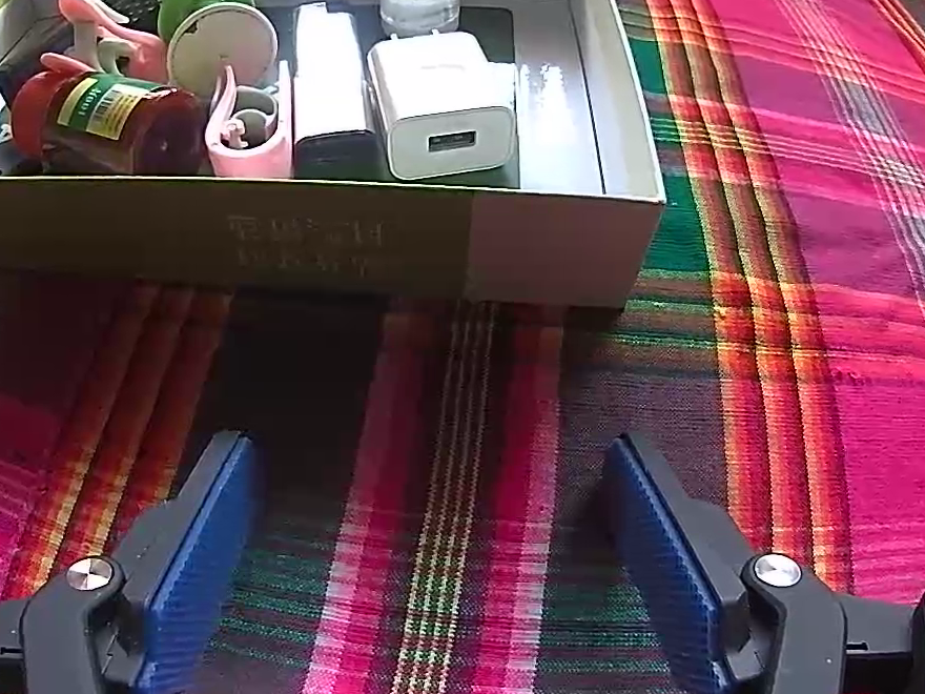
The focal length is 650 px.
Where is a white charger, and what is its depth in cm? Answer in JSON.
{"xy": [444, 103], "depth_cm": 15.8}
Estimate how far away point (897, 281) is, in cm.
15.0
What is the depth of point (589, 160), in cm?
17.5
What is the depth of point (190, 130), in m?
0.157
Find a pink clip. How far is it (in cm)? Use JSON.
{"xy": [269, 160], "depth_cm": 15.5}
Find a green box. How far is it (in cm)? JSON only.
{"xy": [543, 245], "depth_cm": 13.0}
